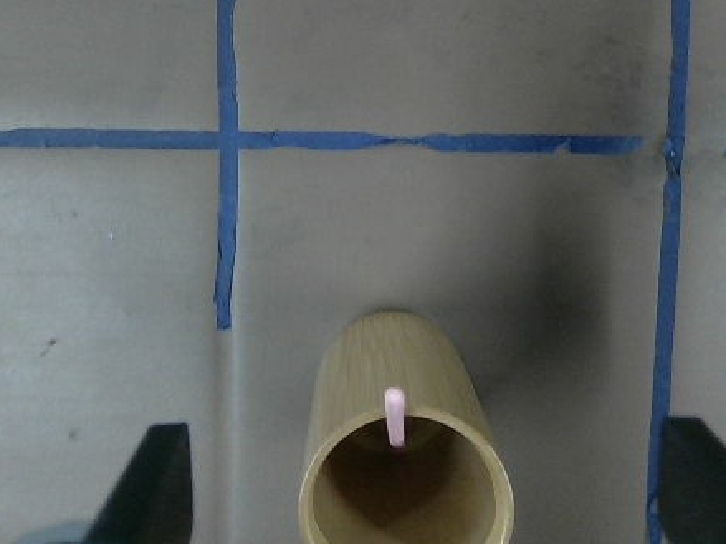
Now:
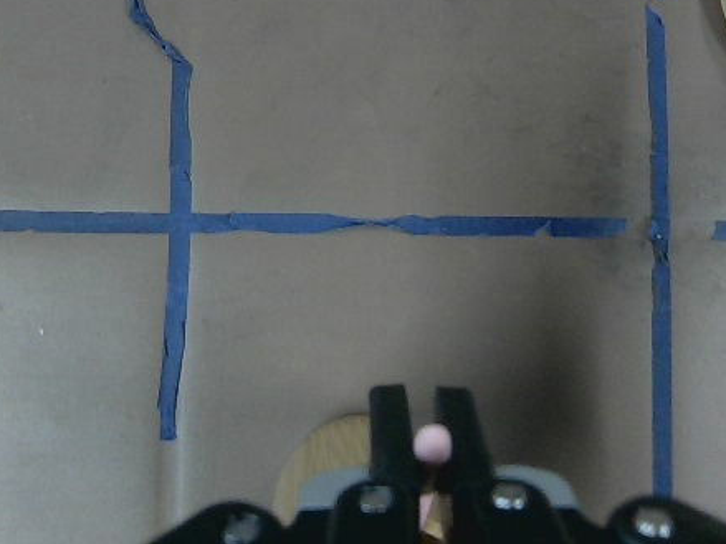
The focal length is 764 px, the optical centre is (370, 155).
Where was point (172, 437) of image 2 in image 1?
[227, 327]
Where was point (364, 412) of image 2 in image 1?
[395, 309]
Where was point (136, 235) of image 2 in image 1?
[190, 151]
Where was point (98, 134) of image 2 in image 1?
[151, 59]
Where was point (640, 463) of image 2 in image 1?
[643, 357]
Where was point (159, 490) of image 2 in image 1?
[218, 369]
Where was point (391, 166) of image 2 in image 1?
[421, 87]
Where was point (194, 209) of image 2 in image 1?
[240, 127]
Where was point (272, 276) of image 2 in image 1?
[312, 189]
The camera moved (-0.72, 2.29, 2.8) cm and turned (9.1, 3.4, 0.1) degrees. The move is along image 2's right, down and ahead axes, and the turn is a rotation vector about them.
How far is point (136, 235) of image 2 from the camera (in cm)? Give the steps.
Same point in image 1: (190, 151)
Lens distortion: small
Corrected for the turn = (190, 151) rotated by (-9.1, -3.4, -0.1) degrees = (139, 275)
Shift in y = 275 - 235 = 40 px
Pixels from centre = 275 - 155 = 120 px
Depth = (focal length * move down - pixels from centre * move ahead) / shift = (764 * 2.29 - 120 * 2.8) / 40 = (1749.56 - 336) / 40 = 1413.56 / 40 = 35.3 cm
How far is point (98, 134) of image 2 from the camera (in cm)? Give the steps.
Same point in image 1: (151, 59)
Lens distortion: small
Corrected for the turn = (151, 59) rotated by (-9.1, -3.4, -0.1) degrees = (103, 181)
Shift in y = 181 - 134 = 47 px
Pixels from centre = 181 - 155 = 26 px
Depth = (focal length * move down - pixels from centre * move ahead) / shift = (764 * 2.29 - 26 * 2.8) / 47 = (1749.56 - 72.8) / 47 = 1676.76 / 47 = 35.7 cm
